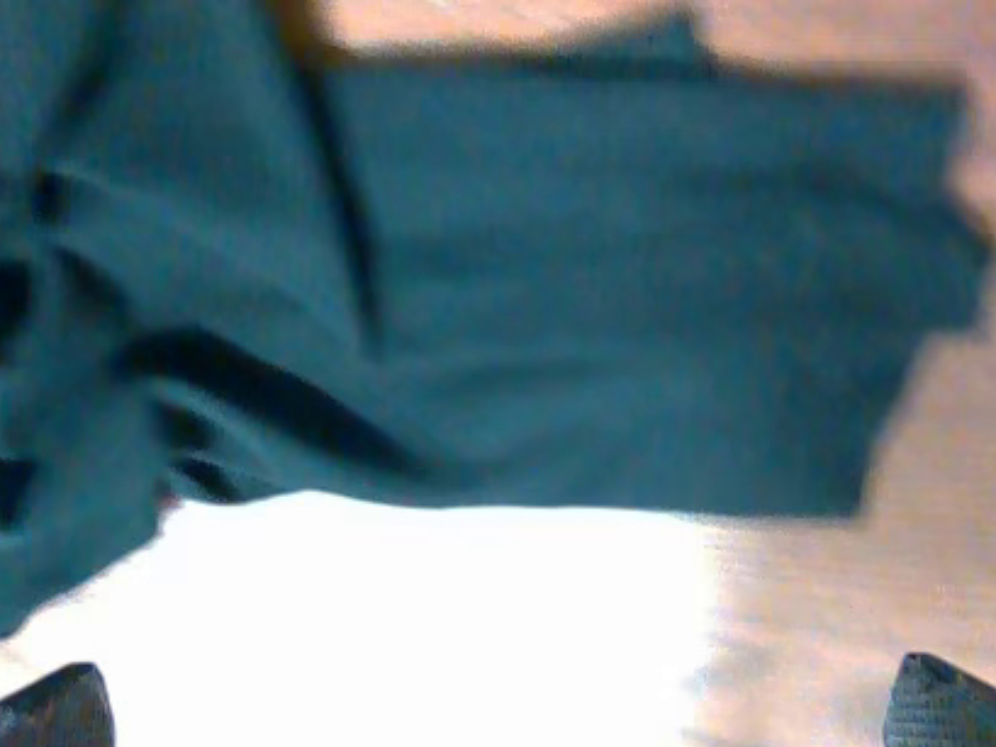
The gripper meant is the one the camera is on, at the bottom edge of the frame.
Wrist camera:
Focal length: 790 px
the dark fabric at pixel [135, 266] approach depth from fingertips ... 229 mm
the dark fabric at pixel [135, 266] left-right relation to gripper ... left
